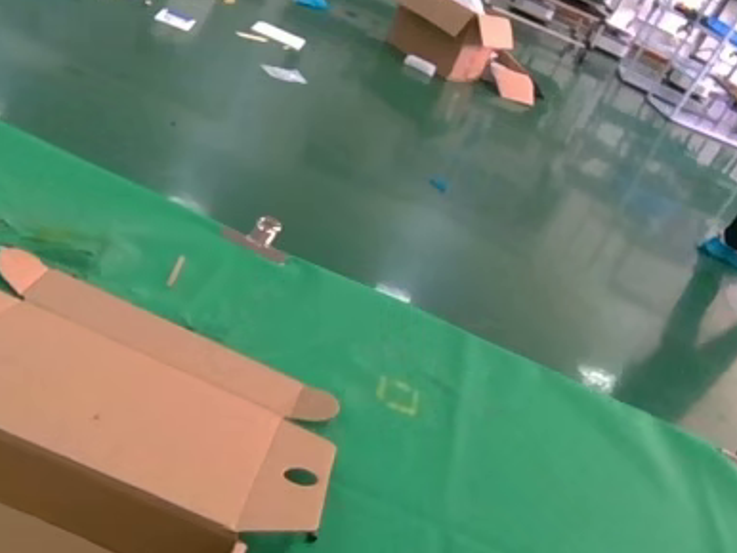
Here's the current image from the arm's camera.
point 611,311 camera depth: 9.8 feet
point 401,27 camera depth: 14.4 feet
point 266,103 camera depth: 10.7 feet
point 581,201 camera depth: 12.7 feet
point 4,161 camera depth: 2.5 feet
